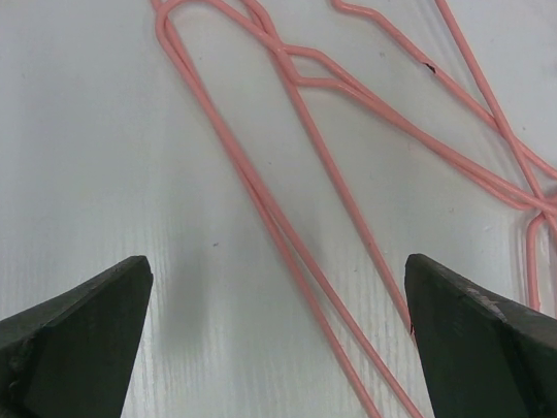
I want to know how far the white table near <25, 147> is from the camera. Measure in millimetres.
210 mm

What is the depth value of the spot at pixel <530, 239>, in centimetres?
22.3 cm

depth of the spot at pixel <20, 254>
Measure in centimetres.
20.5 cm

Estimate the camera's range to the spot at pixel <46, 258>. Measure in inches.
8.1 in

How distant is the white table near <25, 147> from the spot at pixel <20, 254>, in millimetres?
50 mm

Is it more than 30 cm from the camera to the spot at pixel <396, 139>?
No

